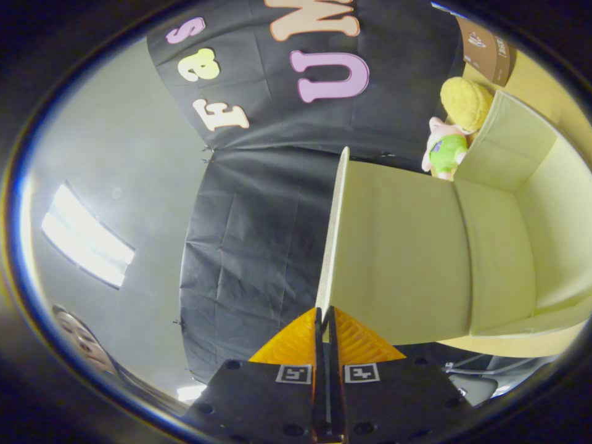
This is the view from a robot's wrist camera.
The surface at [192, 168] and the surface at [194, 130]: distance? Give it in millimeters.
Estimated: 296 mm.
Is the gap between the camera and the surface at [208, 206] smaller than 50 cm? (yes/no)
no
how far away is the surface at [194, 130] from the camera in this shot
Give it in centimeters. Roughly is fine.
108 cm from the camera.
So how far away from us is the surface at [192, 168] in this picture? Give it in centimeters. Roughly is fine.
122 cm.
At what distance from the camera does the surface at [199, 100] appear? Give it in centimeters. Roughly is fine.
Somewhere near 81 cm.
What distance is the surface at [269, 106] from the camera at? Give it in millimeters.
It's roughly 846 mm from the lens.
